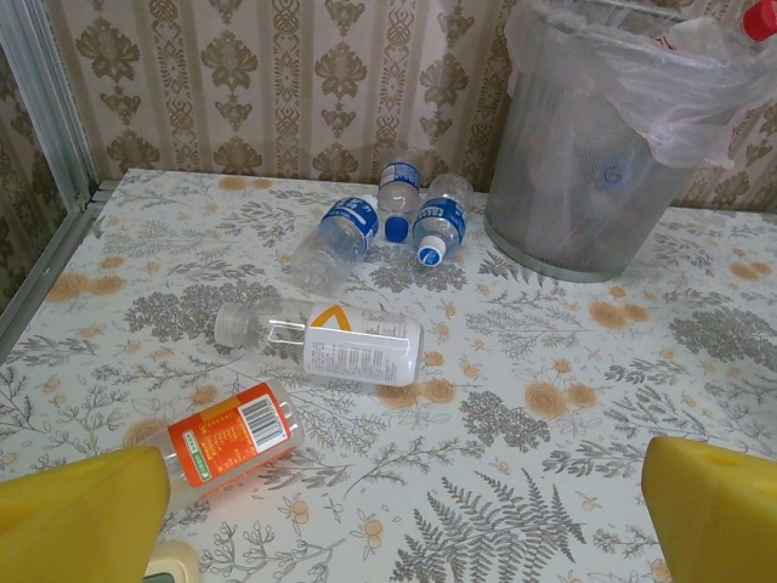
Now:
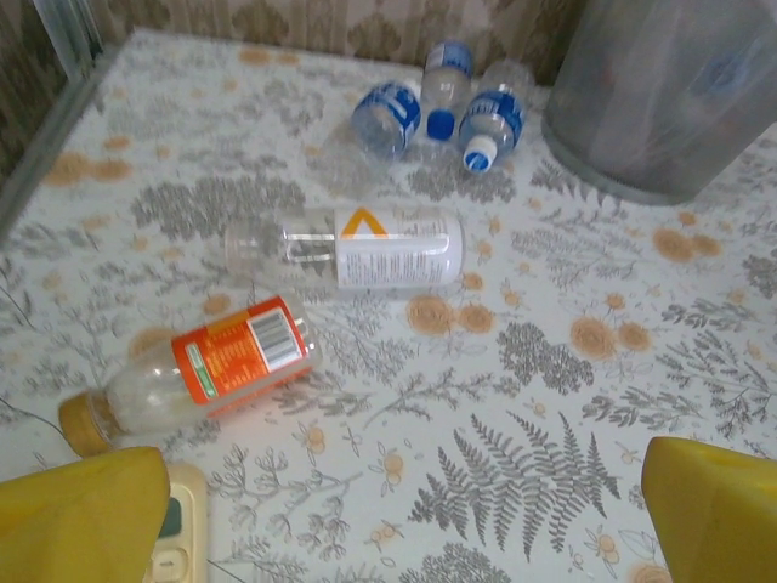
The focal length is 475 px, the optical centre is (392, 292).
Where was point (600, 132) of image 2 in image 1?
[530, 226]
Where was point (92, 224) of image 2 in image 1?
[90, 332]
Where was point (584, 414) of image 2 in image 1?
[545, 468]
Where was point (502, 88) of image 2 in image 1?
[445, 196]
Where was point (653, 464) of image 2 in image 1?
on the gripper
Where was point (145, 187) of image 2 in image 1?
[137, 298]
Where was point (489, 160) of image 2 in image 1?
[440, 255]
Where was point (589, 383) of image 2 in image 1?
[546, 440]
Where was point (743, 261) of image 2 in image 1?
[670, 324]
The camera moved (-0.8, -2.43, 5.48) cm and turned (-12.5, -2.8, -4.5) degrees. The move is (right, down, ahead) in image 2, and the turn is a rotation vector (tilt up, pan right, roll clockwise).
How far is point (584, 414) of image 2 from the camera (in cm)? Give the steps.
Same point in image 1: (545, 468)
Lens distortion: small
With the camera's turn undone = (545, 468) rotated by (12.5, 2.8, 4.5) degrees = (552, 371)
Parallax in y = 371 − 414 = -43 px
Pixels from centre = 371 − 292 = 79 px
Depth = (focal length × move down − pixels from centre × move ahead) ÷ parallax = (475 × (-2.43) − 79 × 5.48) ÷ (-43) = (-1154.25 − 432.92) ÷ (-43) = -1587.17 ÷ (-43) = 36.9 cm
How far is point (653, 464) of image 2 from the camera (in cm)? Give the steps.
Same point in image 1: it moves with the camera, so can't triangulate
Depth ≈ 9.0 cm
